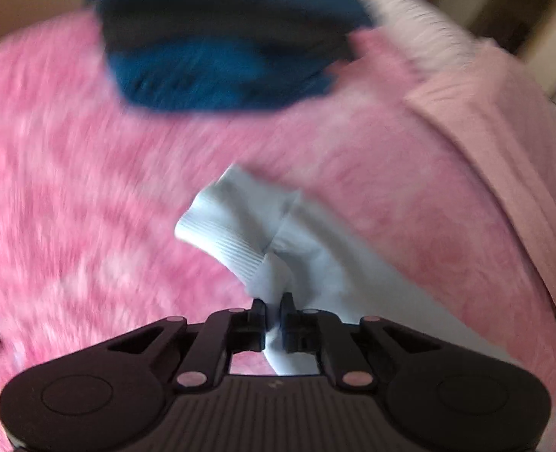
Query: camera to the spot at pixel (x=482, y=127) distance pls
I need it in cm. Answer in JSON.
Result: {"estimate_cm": 30.2}
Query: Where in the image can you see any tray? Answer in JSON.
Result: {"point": null}
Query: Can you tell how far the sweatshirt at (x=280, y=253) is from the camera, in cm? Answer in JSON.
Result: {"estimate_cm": 16.8}
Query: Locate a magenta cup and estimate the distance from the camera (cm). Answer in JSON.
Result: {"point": null, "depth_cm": null}
